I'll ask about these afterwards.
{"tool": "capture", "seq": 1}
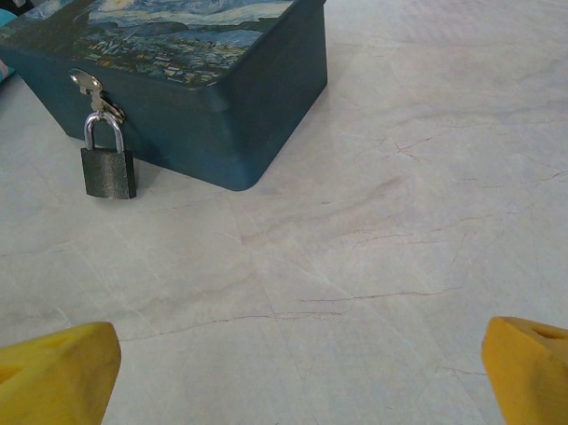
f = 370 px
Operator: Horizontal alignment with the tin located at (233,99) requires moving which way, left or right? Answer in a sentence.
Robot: To bring the tool in line with the tin located at (233,99), nudge it left.
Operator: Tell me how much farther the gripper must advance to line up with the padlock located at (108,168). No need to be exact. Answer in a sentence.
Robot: Projected onto the approach axis, the distance from the fingertips to the padlock located at (108,168) comes to 13 centimetres.
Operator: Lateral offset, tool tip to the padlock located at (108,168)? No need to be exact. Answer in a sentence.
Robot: The lateral move that lines the hand up with the padlock located at (108,168) is 11 centimetres left.
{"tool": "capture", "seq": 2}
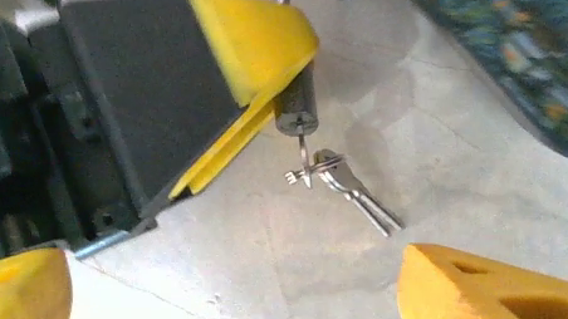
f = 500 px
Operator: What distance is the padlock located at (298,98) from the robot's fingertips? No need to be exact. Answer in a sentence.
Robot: The padlock located at (298,98) is located 7 centimetres from the end effector's fingertips.
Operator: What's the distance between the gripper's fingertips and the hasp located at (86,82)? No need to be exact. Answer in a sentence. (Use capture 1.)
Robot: The separation between the fingertips and the hasp located at (86,82) measures 18 centimetres.
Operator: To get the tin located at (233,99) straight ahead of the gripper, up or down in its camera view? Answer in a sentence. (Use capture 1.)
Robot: For the fingers to point right at the tin located at (233,99), the wrist-cam view says move up.
